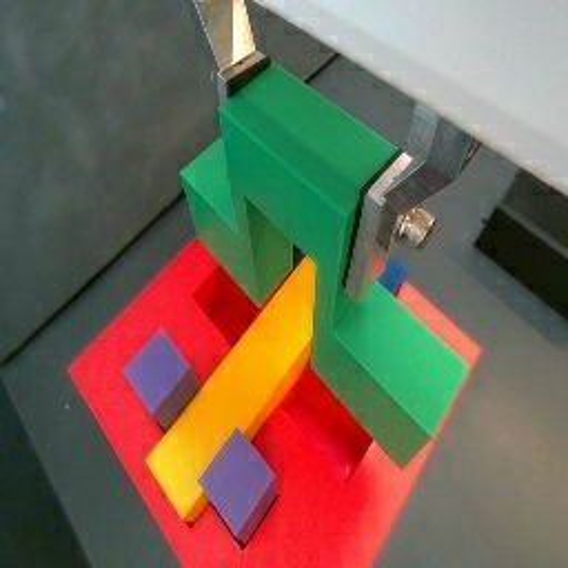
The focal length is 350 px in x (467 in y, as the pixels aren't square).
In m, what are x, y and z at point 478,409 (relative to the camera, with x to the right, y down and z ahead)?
(0.177, 0.081, 0.304)

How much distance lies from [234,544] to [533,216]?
38.8 cm

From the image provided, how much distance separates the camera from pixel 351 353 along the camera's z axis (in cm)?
15.3

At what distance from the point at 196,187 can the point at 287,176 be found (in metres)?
0.10

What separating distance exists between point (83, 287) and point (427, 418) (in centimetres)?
34.8

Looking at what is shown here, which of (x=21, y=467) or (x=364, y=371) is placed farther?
(x=21, y=467)

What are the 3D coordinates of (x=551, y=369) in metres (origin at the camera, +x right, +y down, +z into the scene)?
(0.253, 0.057, 0.317)

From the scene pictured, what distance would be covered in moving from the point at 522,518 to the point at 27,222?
0.47 m

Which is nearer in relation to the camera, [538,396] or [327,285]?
[327,285]

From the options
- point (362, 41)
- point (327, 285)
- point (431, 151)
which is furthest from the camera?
point (327, 285)

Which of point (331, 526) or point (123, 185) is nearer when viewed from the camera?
point (331, 526)

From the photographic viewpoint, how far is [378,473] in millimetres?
235

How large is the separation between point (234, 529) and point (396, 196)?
5.70 inches

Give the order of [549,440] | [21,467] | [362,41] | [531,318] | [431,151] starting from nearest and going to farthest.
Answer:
[362,41], [431,151], [21,467], [549,440], [531,318]

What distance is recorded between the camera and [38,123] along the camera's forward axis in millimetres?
323

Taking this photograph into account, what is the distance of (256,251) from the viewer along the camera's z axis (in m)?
0.18

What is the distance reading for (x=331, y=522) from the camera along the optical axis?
224 mm

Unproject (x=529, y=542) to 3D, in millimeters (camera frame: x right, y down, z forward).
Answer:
(192, 147, 263)

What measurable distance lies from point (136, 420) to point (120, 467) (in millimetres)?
63

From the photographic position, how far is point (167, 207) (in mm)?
403

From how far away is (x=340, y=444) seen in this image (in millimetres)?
282

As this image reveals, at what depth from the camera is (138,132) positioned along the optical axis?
0.37 meters

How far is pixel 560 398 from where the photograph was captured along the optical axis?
30.7 centimetres
